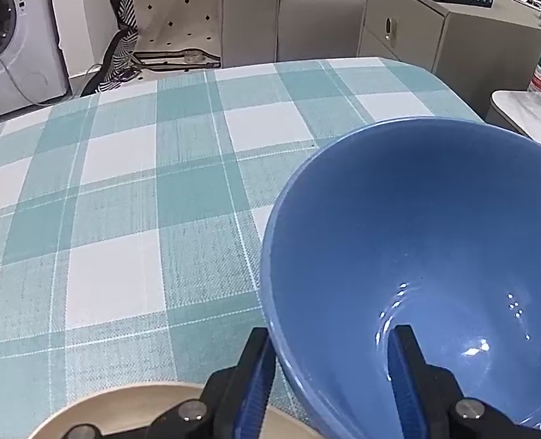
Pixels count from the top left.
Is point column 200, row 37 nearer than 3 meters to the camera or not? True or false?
true

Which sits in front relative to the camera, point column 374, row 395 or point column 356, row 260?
point column 374, row 395

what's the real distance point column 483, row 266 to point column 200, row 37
1.84 meters

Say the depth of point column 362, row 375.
0.15 meters

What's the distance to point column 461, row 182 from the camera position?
0.17 meters

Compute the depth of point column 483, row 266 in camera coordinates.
0.18 meters

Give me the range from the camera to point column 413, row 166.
0.17 meters

